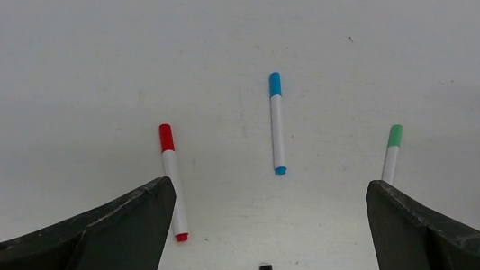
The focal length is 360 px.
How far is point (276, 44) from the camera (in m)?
0.442
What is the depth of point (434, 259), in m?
0.084
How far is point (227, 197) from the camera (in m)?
0.368
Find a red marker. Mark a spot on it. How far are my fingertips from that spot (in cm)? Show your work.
Where the fingertips would meet: pixel (268, 187), depth ≈ 14.9 cm
Red marker: pixel (167, 141), depth ≈ 36.7 cm
Forward = object depth − fingertip depth = 36.7 − 14.9 = 21.8 cm
Right of the fingertips ≈ -11.3 cm
Down from the fingertips ≈ -2.3 cm
Total distance = √(forward² + right² + down²) = √(21.8² + (-11.3)² + (-2.3)²) = 24.7 cm
